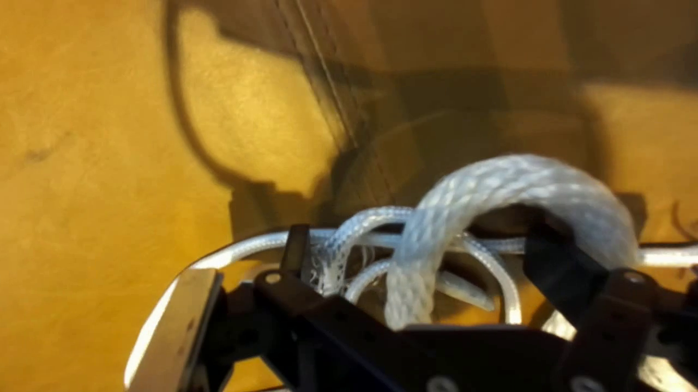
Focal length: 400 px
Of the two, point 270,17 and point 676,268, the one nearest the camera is point 270,17.
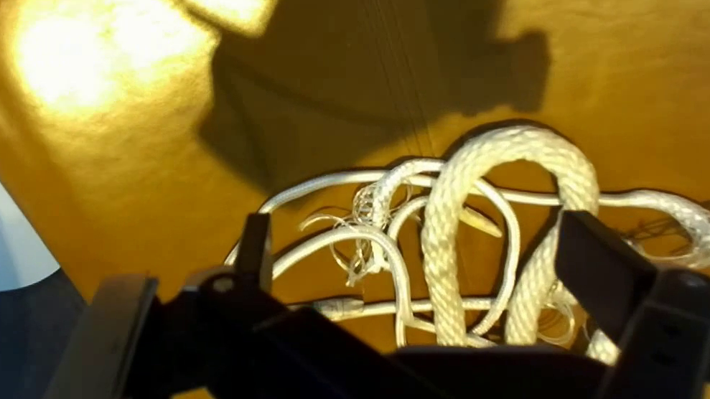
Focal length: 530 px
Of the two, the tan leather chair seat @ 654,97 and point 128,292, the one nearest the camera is point 128,292.
